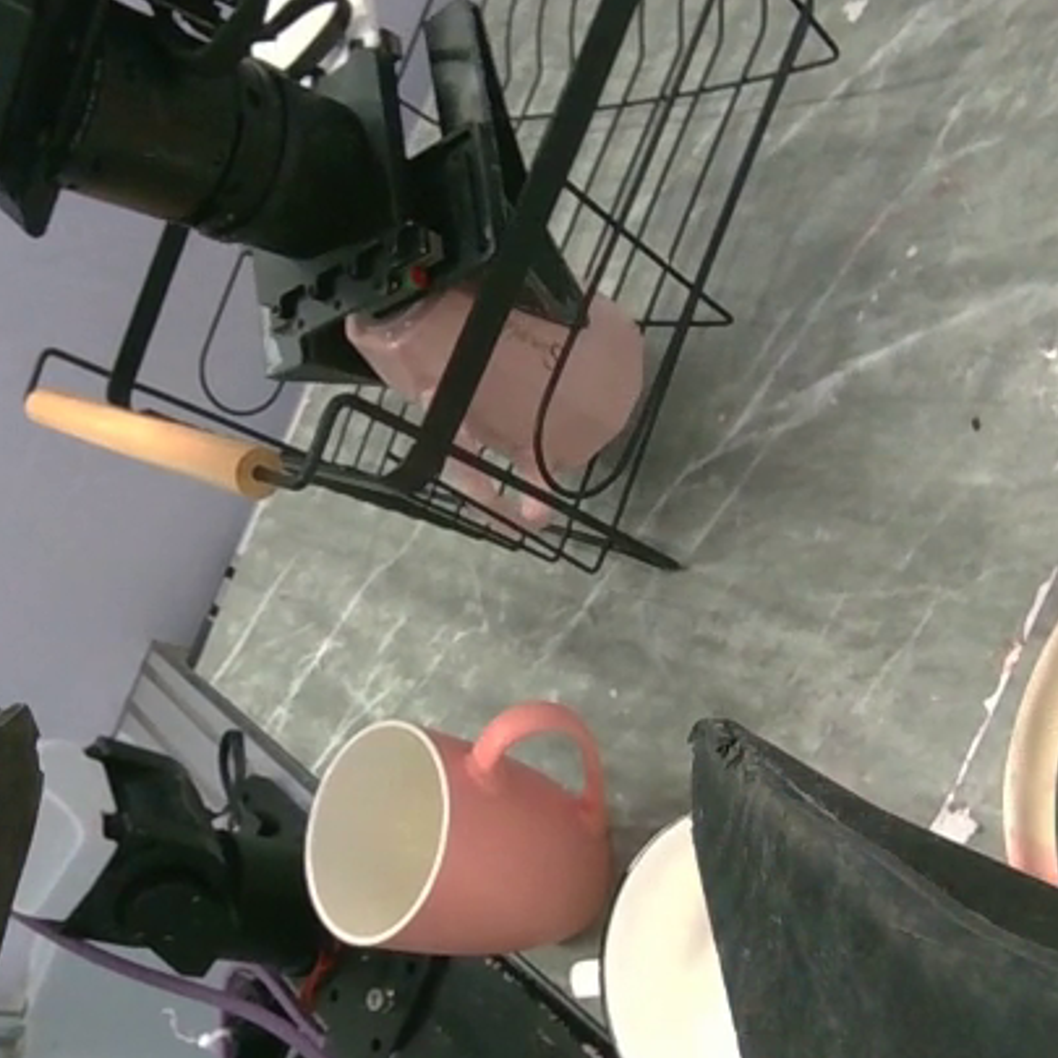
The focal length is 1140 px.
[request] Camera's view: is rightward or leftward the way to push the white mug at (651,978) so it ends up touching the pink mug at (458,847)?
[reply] leftward
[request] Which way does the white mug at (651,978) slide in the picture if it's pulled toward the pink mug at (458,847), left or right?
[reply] left
